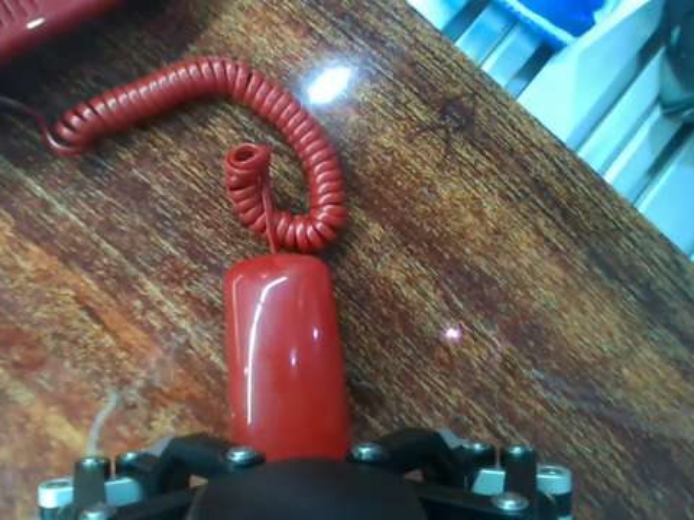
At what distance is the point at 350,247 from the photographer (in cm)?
29.4

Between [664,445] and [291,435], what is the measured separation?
18.4cm

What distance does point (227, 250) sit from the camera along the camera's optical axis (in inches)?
11.17

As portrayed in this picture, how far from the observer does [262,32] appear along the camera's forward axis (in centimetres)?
29.3

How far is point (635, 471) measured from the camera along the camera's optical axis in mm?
313

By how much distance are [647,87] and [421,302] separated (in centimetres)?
15.8

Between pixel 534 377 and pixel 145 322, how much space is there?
177mm

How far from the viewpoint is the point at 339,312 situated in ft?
0.956

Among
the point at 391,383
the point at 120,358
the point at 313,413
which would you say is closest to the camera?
the point at 313,413

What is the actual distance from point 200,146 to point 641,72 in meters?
0.219

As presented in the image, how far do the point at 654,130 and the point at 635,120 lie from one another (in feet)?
0.035

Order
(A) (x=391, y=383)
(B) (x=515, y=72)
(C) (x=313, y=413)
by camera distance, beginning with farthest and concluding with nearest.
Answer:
1. (B) (x=515, y=72)
2. (A) (x=391, y=383)
3. (C) (x=313, y=413)

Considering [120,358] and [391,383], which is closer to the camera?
[120,358]

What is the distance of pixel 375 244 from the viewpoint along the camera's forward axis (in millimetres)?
297

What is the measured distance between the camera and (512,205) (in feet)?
1.017

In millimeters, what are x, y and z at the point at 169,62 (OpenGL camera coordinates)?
(-78, 87, -284)

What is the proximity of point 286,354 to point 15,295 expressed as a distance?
0.117 meters

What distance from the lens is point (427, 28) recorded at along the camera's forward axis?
30.8cm

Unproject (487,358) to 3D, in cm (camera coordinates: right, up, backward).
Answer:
(6.4, -4.5, -30.3)

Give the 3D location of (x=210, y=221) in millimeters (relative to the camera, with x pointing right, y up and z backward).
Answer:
(-60, 17, -283)

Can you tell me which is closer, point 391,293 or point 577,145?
point 391,293

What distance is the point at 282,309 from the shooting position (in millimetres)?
258

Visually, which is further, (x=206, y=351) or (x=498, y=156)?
(x=498, y=156)
